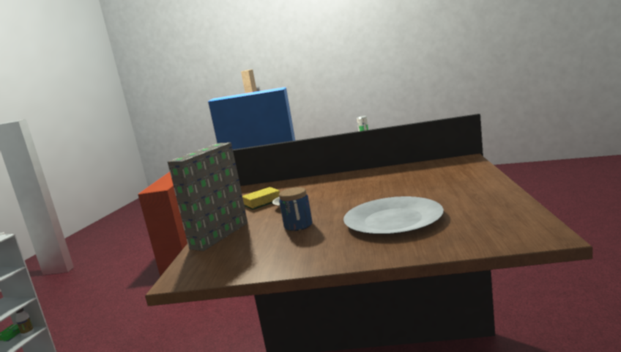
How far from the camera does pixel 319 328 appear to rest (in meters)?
2.032

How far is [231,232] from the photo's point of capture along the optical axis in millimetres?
1368

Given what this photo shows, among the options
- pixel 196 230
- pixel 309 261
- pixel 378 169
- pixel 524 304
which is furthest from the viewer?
pixel 524 304

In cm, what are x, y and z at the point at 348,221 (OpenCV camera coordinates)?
(10.5, 12.5, 126.1)

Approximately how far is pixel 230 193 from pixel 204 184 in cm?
10.9

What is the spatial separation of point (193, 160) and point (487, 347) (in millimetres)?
1450

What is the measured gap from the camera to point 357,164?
5.969 feet

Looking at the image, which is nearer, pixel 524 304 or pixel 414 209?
pixel 414 209

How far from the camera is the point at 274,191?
5.215 ft

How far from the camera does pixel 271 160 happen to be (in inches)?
72.54

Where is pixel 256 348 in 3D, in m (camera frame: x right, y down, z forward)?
(-0.252, 0.806, 2.164)

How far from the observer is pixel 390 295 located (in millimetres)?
1962

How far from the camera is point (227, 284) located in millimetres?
1054

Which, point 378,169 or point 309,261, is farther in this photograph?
point 378,169

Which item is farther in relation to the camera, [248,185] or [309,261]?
[248,185]

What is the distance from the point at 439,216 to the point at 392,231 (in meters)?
0.131

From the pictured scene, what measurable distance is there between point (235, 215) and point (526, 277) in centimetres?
170.9

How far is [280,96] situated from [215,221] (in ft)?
4.685

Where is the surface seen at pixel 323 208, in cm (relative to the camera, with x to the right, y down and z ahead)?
(4.0, 10.2, 145.2)

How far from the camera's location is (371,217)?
4.267 ft

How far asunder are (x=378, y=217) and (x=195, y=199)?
504 mm

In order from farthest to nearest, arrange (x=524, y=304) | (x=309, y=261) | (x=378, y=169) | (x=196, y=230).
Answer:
(x=524, y=304), (x=378, y=169), (x=196, y=230), (x=309, y=261)

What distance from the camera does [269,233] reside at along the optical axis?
4.330 feet
